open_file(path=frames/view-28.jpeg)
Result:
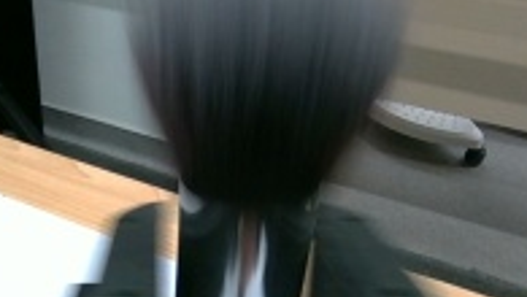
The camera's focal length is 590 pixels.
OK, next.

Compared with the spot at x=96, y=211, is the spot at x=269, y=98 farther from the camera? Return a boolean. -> False
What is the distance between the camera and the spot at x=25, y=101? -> 1.583 meters, roughly.
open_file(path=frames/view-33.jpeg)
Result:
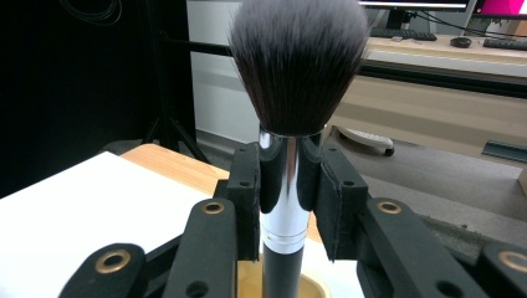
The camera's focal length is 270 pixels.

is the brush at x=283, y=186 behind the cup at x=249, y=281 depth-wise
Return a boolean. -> False
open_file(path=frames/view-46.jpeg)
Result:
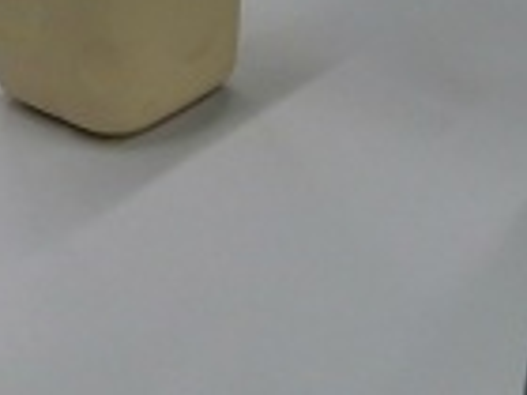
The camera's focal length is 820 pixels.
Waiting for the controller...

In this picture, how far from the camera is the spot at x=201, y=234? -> 0.263 meters.
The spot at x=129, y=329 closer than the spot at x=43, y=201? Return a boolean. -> True
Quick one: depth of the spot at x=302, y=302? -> 0.240 meters, roughly.
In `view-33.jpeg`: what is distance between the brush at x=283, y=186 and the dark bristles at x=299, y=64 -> I get 0.041 meters.
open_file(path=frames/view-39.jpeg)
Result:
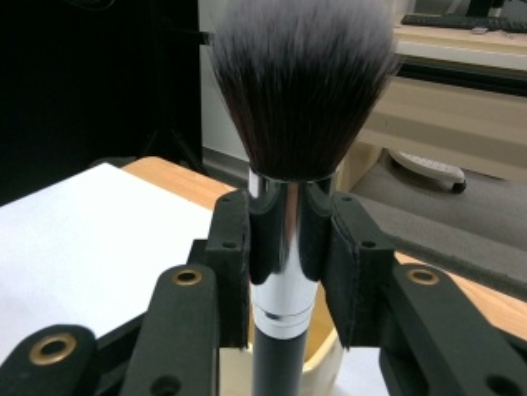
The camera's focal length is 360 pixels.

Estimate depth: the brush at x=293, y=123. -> I'd say 0.074 meters.
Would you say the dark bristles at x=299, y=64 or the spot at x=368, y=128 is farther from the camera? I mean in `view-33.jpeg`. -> The spot at x=368, y=128 is deeper.
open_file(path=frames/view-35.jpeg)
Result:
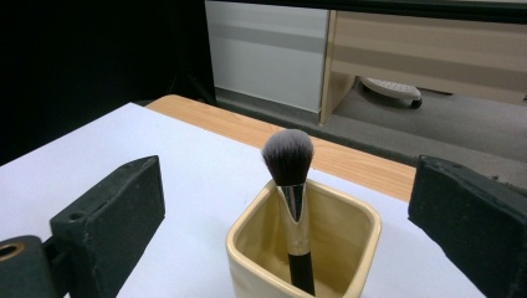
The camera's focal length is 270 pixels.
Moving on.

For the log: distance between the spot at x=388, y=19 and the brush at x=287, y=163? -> Estimated: 1.214 meters.
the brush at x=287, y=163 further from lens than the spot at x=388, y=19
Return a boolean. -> False
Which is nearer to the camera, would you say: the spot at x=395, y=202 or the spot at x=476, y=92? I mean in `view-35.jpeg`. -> The spot at x=395, y=202 is closest.
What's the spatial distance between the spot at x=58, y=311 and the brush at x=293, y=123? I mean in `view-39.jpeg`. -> Approximately 0.374 meters.
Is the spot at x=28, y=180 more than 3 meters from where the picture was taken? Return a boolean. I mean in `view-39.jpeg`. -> False
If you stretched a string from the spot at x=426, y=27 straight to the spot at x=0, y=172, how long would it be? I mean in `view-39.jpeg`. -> About 1.616 meters apart.
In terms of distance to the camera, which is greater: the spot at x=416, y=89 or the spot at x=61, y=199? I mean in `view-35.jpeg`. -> The spot at x=416, y=89 is deeper.
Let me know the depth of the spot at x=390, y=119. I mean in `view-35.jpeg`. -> I'd say 1.600 meters.
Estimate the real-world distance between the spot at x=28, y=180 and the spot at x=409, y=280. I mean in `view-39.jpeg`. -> Somewhere around 1.552 meters.
